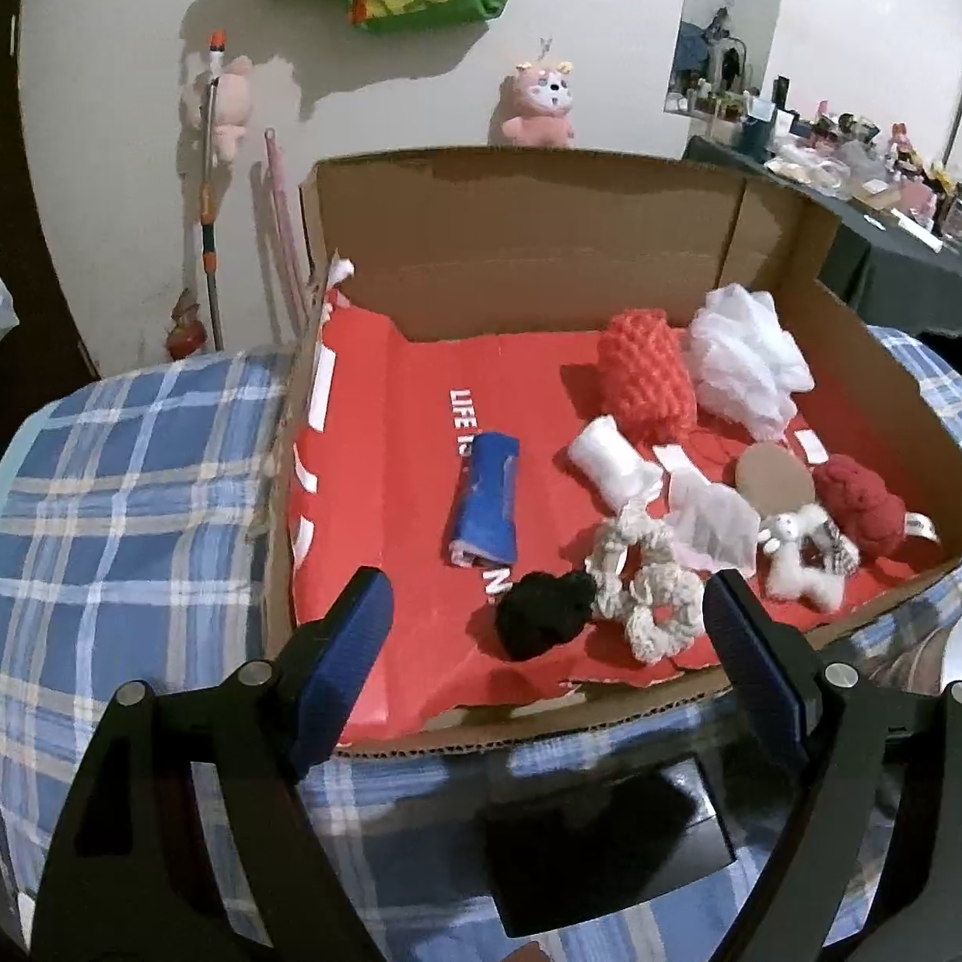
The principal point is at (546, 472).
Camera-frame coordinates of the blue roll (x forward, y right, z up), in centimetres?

(22.0, -2.9, -2.3)

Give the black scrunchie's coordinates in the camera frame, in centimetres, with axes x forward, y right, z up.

(17.1, 0.0, -6.1)

